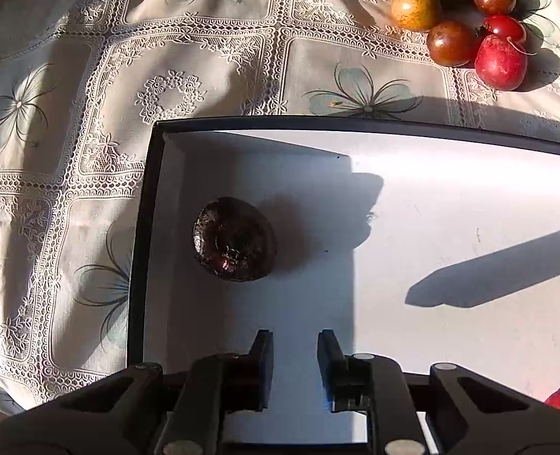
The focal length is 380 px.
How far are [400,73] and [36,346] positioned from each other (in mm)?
306

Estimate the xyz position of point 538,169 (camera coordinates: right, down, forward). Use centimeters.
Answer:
(16.4, -4.0, 19.8)

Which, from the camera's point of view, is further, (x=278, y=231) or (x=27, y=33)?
(x=27, y=33)

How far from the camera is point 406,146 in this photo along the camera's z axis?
19.5 centimetres

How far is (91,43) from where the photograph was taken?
0.798ft

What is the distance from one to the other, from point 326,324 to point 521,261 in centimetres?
12.4

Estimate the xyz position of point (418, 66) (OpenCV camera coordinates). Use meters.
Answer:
(0.100, -0.120, 0.247)

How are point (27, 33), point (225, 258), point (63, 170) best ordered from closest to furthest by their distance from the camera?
point (225, 258), point (63, 170), point (27, 33)

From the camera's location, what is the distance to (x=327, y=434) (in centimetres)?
18.2

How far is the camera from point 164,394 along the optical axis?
3.49 inches

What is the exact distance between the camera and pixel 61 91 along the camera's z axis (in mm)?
233

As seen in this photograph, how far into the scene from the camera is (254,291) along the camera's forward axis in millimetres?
201

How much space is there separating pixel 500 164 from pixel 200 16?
230 millimetres

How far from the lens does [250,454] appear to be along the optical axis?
0.06 metres

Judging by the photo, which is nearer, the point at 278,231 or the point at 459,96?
the point at 278,231

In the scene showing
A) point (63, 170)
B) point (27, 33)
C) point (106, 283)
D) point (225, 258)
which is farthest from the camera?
point (27, 33)

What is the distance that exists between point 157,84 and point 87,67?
6.8 centimetres

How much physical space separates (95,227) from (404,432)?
0.21 meters

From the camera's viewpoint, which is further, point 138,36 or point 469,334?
point 138,36

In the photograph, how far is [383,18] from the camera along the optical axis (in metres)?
0.25

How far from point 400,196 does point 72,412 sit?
19.0 cm

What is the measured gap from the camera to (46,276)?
20.6 centimetres

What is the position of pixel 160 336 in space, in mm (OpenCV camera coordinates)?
(-65, 58, 191)
